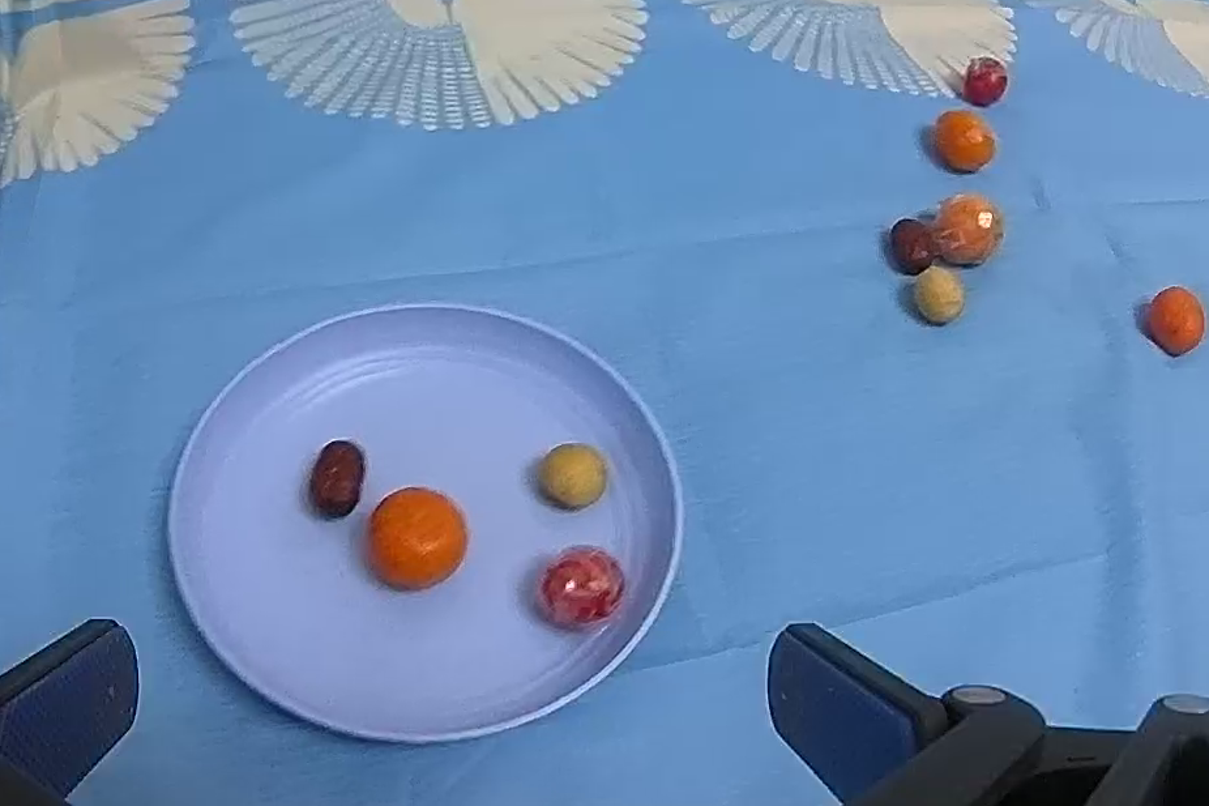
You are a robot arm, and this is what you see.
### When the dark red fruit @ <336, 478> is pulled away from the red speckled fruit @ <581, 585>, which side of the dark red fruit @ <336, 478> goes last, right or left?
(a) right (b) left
a

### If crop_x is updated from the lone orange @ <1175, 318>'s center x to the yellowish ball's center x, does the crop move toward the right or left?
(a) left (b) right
a

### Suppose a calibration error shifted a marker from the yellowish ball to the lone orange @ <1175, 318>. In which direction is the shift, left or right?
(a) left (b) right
b

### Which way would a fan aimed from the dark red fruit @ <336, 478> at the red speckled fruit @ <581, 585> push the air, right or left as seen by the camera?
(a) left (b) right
b

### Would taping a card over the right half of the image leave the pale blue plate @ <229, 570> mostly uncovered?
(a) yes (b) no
a

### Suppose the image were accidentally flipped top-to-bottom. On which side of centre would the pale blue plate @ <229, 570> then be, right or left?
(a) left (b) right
a

